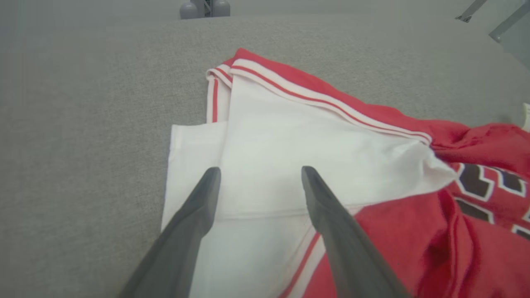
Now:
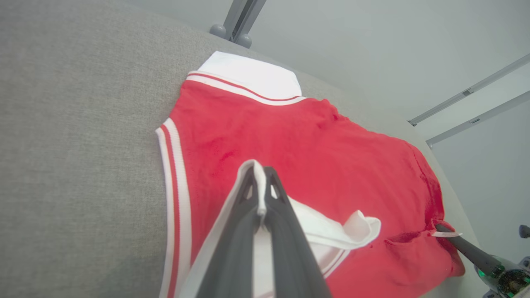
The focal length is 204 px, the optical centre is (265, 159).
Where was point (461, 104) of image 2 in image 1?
out of view
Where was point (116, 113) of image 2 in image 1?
[48, 184]
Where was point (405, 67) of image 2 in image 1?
out of view
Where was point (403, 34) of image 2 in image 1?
out of view
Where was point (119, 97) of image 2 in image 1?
[48, 162]
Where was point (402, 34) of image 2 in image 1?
out of view
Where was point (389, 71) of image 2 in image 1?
out of view
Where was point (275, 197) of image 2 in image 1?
on the gripper
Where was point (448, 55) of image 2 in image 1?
out of view
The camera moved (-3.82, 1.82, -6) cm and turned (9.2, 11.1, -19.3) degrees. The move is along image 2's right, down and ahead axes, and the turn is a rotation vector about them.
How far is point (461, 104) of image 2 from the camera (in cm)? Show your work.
In image 1: out of view, so can't triangulate
Depth by eye ~ 92.3 cm
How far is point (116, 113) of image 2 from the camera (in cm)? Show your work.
In image 1: (48, 184)
Lens distortion: too large to triangulate
Depth by eye ~ 14.7 cm
